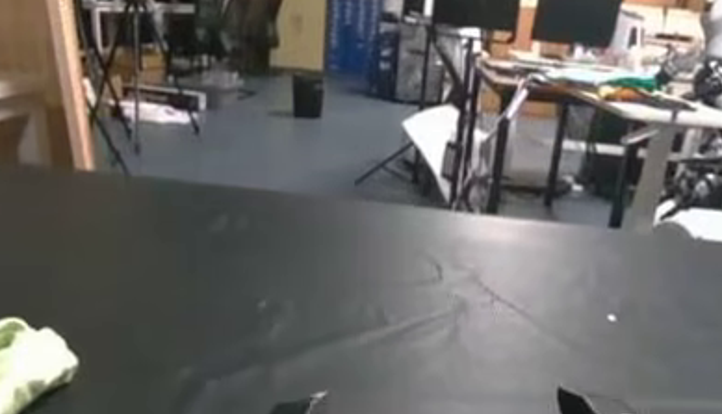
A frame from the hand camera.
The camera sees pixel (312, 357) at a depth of 0.35 metres.
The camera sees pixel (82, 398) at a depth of 0.31 metres.
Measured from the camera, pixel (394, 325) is 0.39 metres away.
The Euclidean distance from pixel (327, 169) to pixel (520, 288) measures 3.47 metres.
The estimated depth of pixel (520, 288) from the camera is 0.45 metres.
